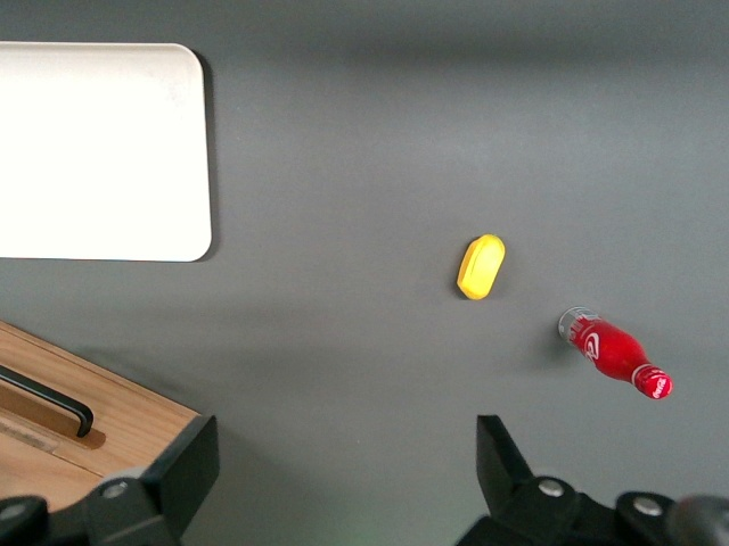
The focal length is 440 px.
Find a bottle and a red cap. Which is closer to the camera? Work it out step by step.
Bottle: at (616, 353), depth: about 46.1 cm
Red cap: at (652, 380), depth: about 41.1 cm
Depths: 41.1 < 46.1
Closer to the camera: red cap
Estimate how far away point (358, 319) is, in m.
0.589
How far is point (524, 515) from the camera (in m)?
0.085
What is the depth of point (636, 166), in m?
0.545
